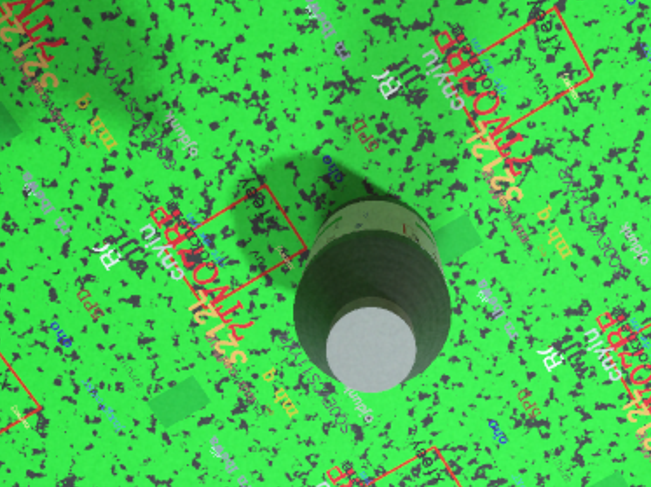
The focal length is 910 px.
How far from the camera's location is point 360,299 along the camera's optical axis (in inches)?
12.25

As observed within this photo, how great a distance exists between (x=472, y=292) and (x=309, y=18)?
0.15 metres

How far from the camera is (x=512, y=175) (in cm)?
42.5

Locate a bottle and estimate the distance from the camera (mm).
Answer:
(372, 295), 316 mm

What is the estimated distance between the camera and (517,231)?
1.411 ft

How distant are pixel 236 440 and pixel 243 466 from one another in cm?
1.5

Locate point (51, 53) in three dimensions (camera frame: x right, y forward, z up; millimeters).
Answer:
(-124, 427, 86)

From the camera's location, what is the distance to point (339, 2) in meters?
0.41

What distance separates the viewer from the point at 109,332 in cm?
45.4

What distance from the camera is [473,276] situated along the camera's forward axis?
17.17 inches

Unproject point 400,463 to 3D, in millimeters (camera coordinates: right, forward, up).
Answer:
(38, 459, -112)

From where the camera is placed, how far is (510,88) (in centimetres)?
41.6

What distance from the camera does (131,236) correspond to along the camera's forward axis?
17.42 inches
